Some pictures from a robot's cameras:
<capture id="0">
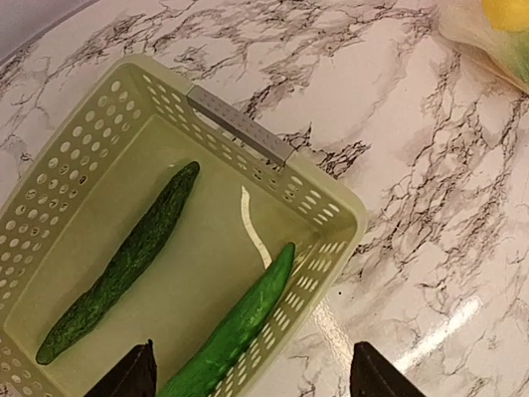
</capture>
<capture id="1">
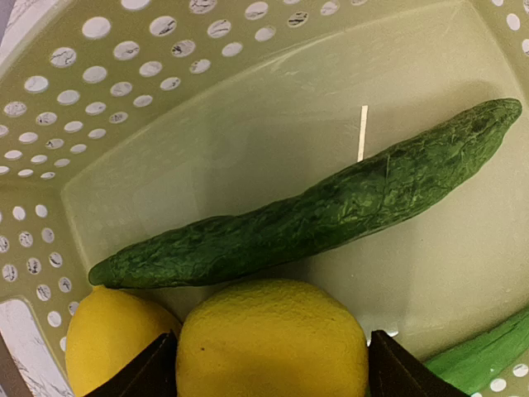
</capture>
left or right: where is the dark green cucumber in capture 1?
Right.
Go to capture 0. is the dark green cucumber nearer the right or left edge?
Left.
